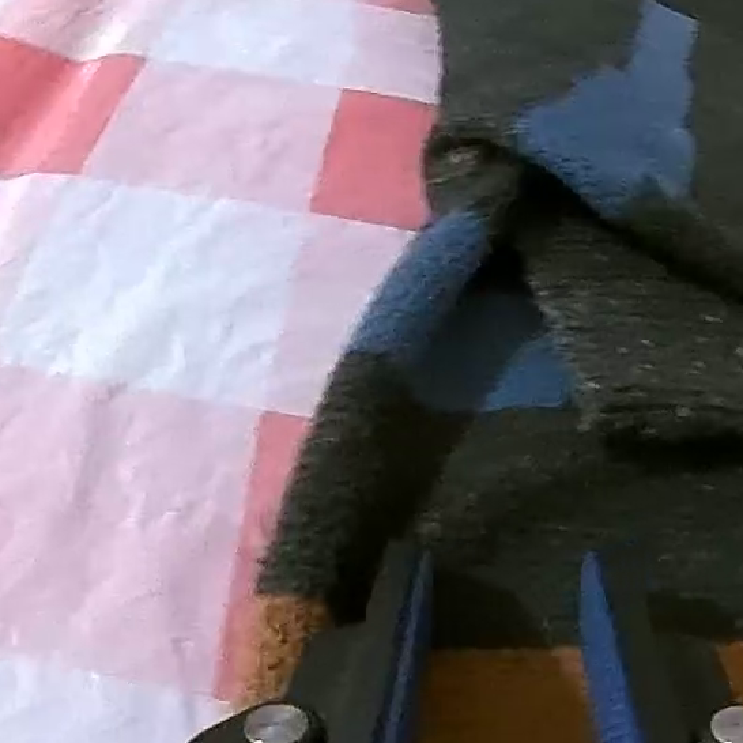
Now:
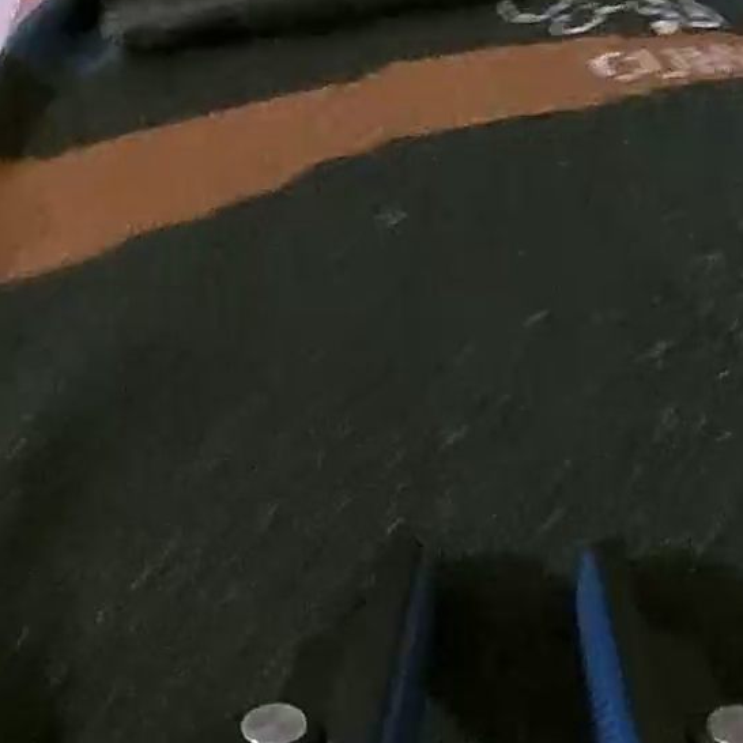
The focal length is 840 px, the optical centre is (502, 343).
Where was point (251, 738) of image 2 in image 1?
on the gripper
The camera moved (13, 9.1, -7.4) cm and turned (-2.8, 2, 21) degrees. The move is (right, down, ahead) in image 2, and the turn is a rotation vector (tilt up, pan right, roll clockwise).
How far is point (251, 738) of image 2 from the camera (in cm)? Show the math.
In image 1: it moves with the camera, so can't triangulate
Estimated depth ~ 7.4 cm
